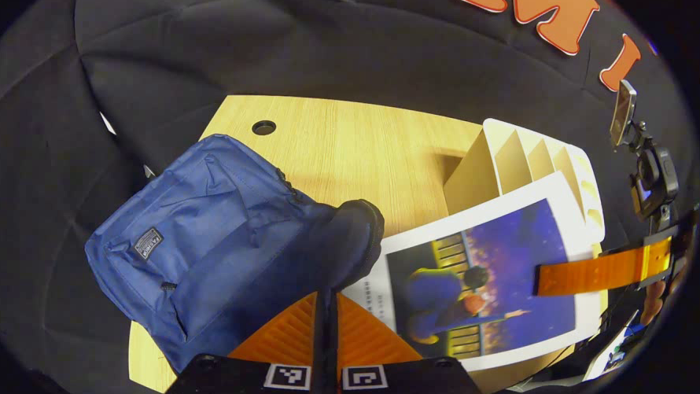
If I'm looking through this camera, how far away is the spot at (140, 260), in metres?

Its depth is about 0.233 metres.

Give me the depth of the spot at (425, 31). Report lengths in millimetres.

It's about 406 millimetres away.

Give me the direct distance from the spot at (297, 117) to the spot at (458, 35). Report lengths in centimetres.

45.3 centimetres or so.

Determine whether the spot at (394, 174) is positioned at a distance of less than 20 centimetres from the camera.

No

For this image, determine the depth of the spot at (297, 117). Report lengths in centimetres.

Roughly 59.1 centimetres.

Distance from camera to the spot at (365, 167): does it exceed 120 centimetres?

No

